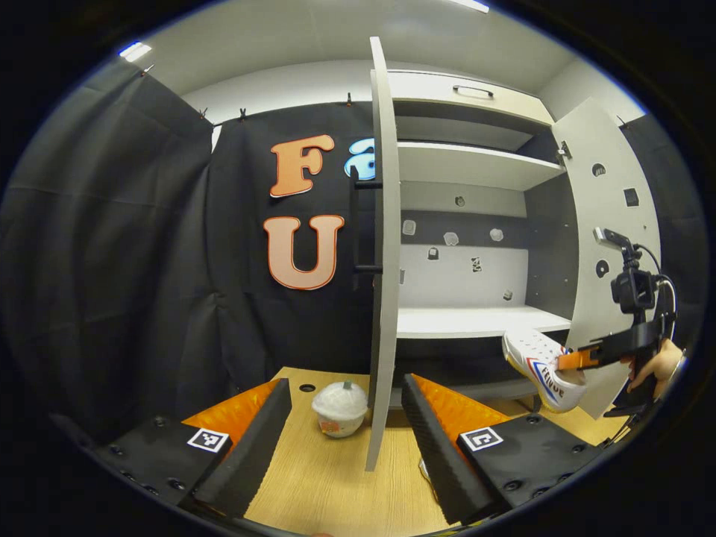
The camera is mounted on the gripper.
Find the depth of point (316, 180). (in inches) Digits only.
39.1

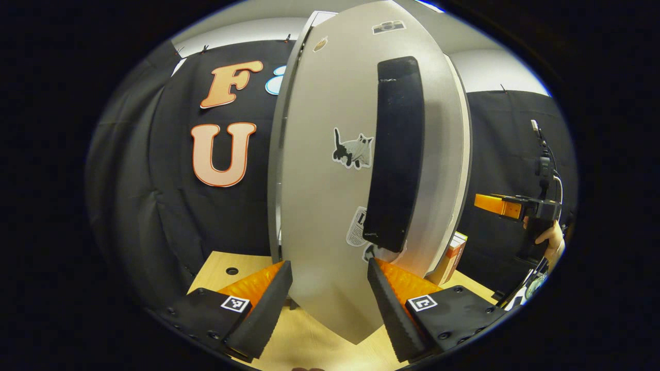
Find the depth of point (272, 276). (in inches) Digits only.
4.2

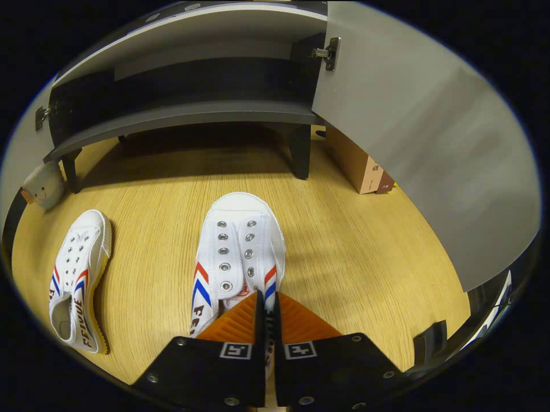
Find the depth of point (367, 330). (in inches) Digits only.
5.8

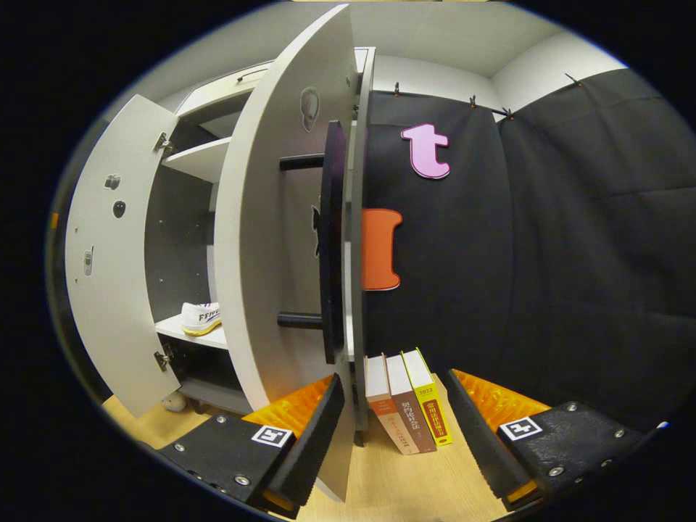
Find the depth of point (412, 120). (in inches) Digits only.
31.8

